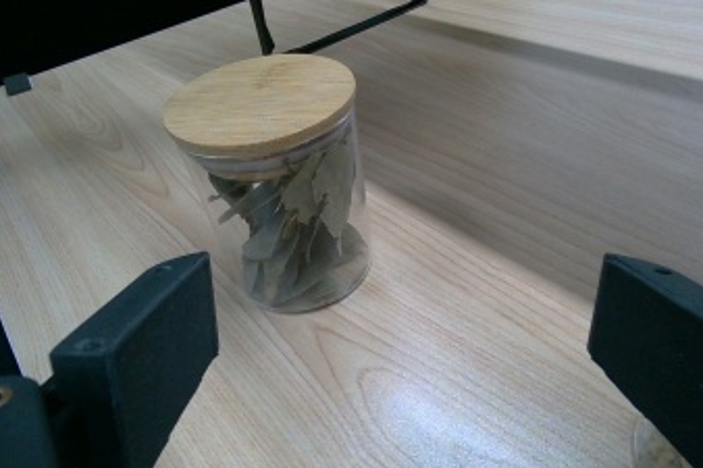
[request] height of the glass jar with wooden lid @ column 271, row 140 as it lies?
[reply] It stands 85 mm high.
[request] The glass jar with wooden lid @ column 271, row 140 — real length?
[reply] It measures roughly 100 mm.
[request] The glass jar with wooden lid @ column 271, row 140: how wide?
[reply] Something like 57 mm.
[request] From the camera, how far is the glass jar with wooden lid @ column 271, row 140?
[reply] Depth: 134 mm.
